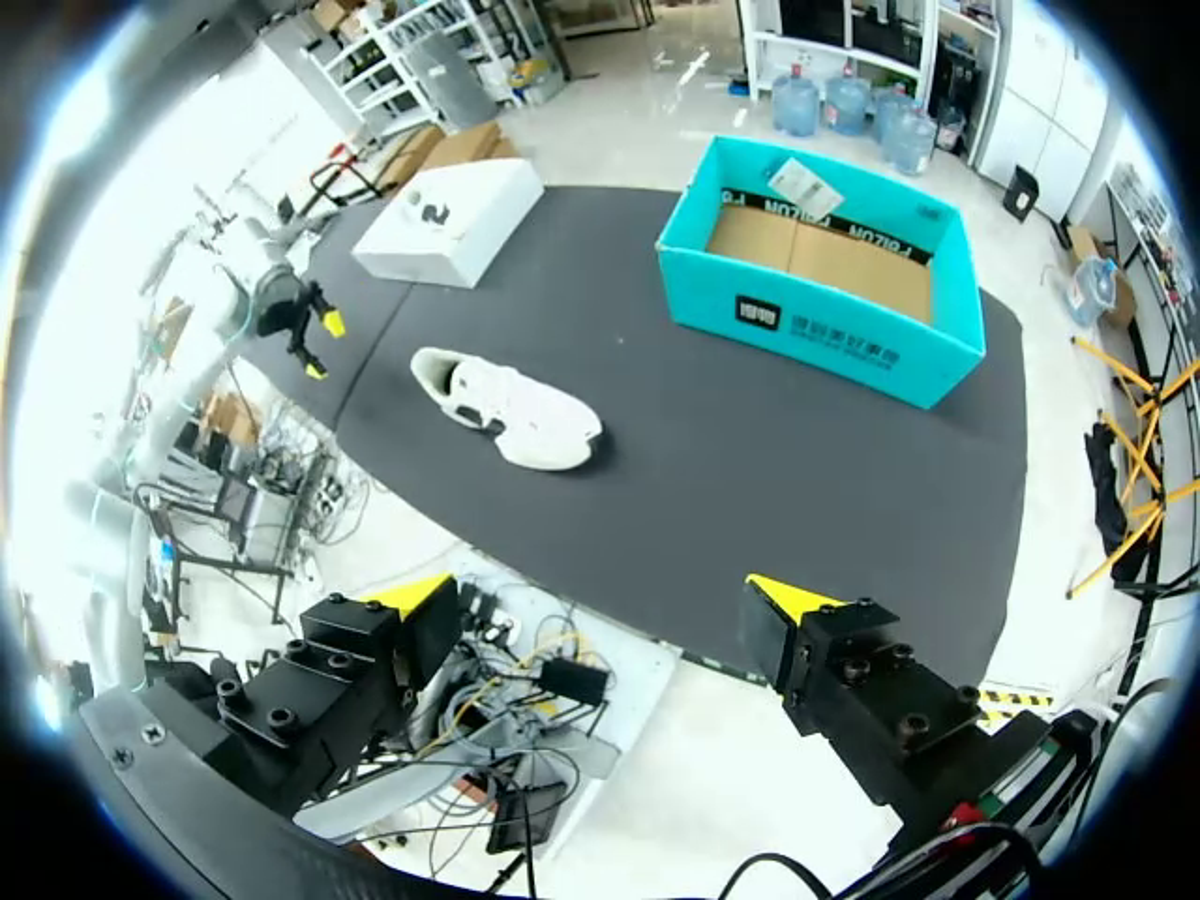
1. If the gripper traveled in a straight line from the camera to each object, which trip would be longer, the shoe or the shoebox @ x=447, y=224?
The shoebox
2. Suppose the gripper picks items starting from the bottom of the frame and working up. Which of the shoe or the shoebox does it pick second?
The shoebox
